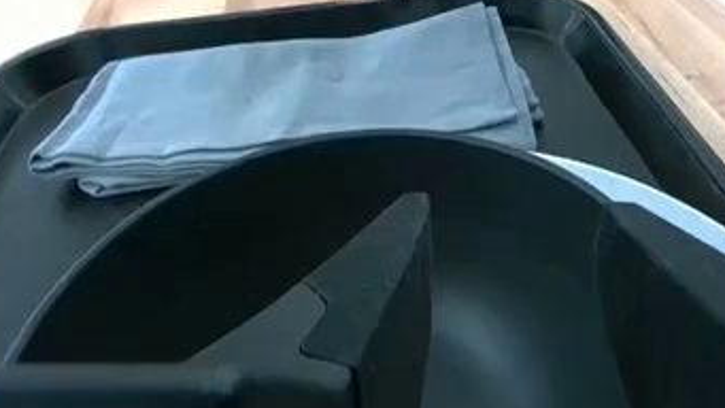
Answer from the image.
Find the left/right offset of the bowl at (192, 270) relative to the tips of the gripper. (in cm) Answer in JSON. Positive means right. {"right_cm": -9.0}
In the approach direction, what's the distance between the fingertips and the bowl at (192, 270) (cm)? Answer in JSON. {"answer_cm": 8.4}
